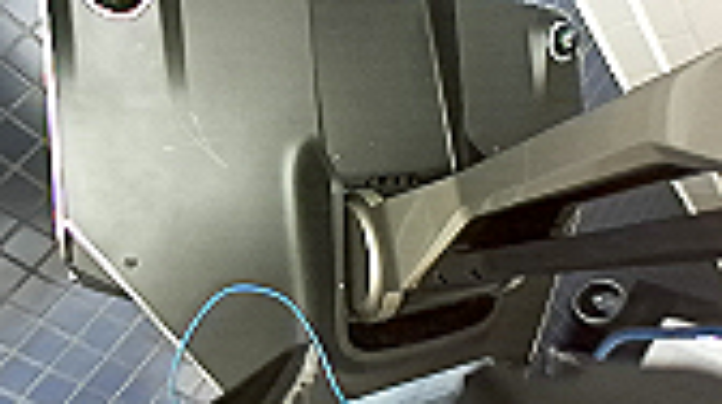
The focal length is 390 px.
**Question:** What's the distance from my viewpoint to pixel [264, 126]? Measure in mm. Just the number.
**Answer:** 378

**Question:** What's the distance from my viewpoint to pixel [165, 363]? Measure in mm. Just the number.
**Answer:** 653

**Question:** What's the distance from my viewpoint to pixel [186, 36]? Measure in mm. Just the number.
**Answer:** 356

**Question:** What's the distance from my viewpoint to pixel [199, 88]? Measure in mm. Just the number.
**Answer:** 357

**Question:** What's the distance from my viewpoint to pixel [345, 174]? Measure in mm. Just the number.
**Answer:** 441

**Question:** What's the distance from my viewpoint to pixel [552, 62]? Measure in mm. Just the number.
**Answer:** 542

